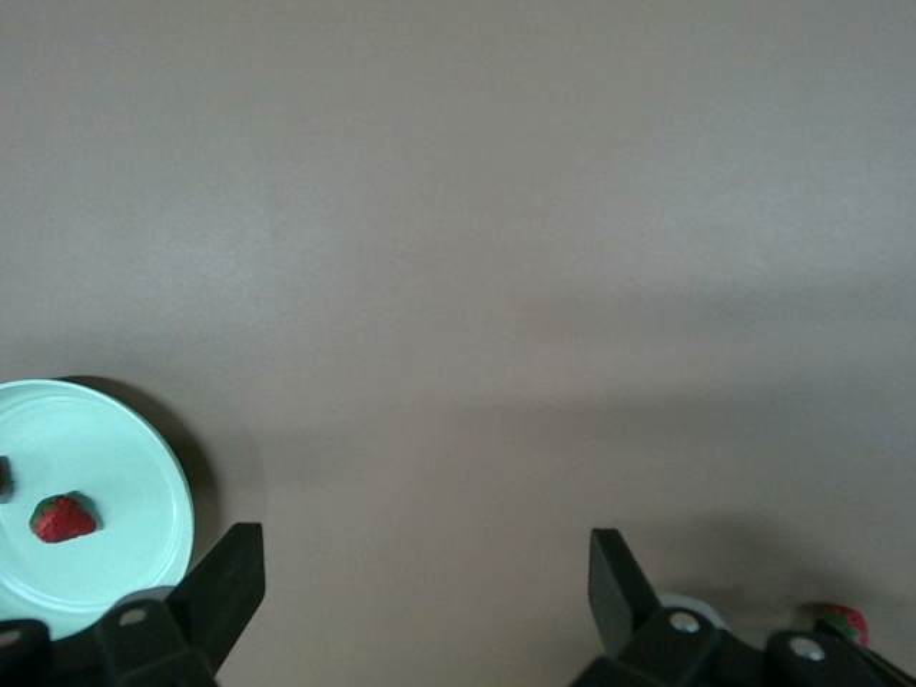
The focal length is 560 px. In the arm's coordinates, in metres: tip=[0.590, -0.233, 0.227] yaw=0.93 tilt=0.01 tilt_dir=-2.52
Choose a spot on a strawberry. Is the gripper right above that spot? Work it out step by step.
Strawberry: at (63, 515)
Going straight down, the gripper lands at: (451, 409)
Error right in the image ≈ -0.273 m
Error up in the image ≈ -0.066 m
Image right, in the arm's axes = (cos(yaw), sin(yaw)) = (cos(0.93), sin(0.93)) = (0.598, 0.802)
Image up, in the arm's axes = (-sin(yaw), cos(yaw)) = (-0.802, 0.598)
Move = error right × image right + error up × image up = -0.273 × (0.598, 0.802) + (-0.066) × (-0.802, 0.598) = (-0.110, -0.258) m
Goal = tip + move = (0.590, -0.233) + (-0.110, -0.258) = (0.480, -0.491) m
Distance to move = √((-0.110)² + (-0.258)²) = 0.280 m
Lined up (within 0.02 m)? 0.280 ≥ 0.02, so no
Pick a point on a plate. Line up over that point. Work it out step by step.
Plate: at (115, 445)
Going straight down, the gripper lands at: (451, 409)
Error right in the image ≈ -0.245 m
Error up in the image ≈ -0.022 m
Image right, in the arm's axes = (cos(yaw), sin(yaw)) = (cos(0.93), sin(0.93)) = (0.598, 0.802)
Image up, in the arm's axes = (-sin(yaw), cos(yaw)) = (-0.802, 0.598)
Move = error right × image right + error up × image up = -0.245 × (0.598, 0.802) + (-0.022) × (-0.802, 0.598) = (-0.129, -0.210) m
Goal = tip + move = (0.590, -0.233) + (-0.129, -0.210) = (0.461, -0.443) m
Distance to move = √((-0.129)² + (-0.210)²) = 0.246 m
Lined up to begin with (within 0.02 m)? 0.246 ≥ 0.02, so no
